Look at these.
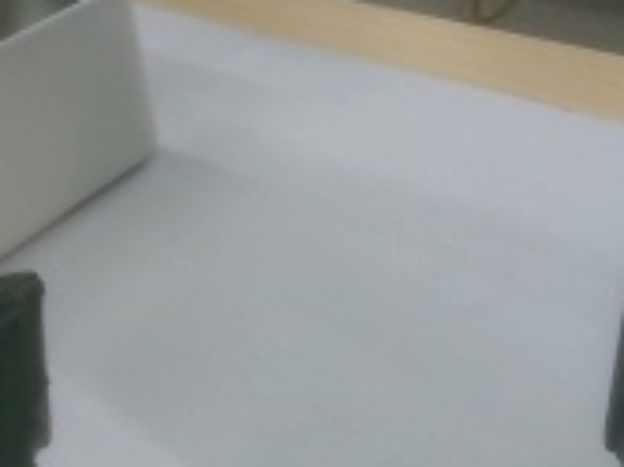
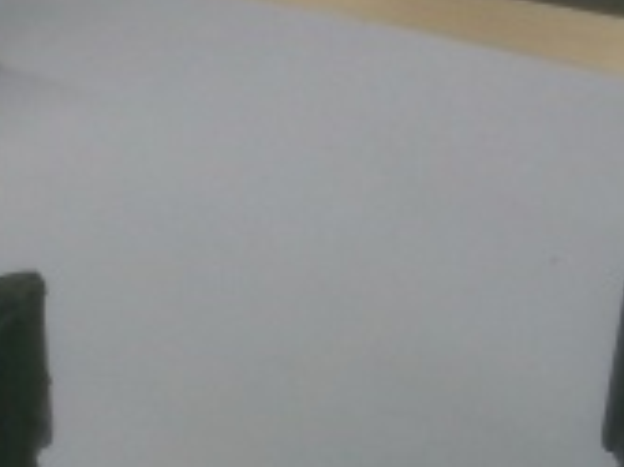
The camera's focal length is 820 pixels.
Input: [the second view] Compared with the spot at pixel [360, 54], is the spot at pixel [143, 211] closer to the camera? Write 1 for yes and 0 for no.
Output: 1
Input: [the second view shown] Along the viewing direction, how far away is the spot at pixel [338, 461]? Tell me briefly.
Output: Close to 24.2 cm.
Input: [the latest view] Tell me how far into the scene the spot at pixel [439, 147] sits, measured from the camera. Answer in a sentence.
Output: I'd say 35.8 cm.
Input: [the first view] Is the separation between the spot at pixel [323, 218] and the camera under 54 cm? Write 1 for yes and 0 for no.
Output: 1
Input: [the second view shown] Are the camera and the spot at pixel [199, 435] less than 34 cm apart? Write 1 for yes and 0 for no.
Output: 1
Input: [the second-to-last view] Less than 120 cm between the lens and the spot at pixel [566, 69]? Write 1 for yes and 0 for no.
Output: 1
